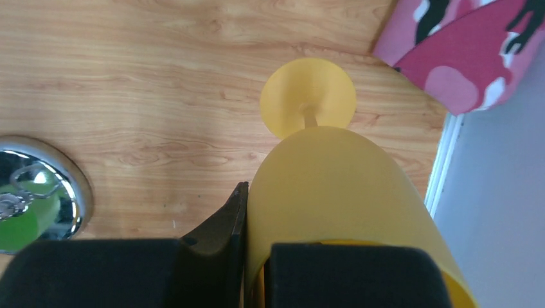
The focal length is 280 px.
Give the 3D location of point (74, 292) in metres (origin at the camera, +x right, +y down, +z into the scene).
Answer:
(-0.021, 0.015, 0.030)

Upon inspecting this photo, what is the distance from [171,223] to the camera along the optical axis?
1.197ft

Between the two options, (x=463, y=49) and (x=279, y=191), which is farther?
(x=463, y=49)

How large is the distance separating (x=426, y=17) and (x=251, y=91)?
20.4cm

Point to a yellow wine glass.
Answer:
[334,192]

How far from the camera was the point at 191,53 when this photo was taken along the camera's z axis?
0.304 m

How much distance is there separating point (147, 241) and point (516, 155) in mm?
454

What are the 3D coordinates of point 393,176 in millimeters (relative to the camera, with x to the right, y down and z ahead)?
(42, 8, 94)

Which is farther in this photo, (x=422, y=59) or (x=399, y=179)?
(x=422, y=59)

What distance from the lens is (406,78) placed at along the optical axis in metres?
0.348

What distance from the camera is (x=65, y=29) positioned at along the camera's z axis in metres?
0.280

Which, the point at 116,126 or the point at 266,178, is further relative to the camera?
the point at 116,126

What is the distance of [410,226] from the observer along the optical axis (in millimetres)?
76

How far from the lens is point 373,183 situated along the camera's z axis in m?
0.087

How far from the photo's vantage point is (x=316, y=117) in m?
0.206

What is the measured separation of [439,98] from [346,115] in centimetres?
17.9

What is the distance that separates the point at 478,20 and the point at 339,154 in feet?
0.972

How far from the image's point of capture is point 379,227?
73 mm
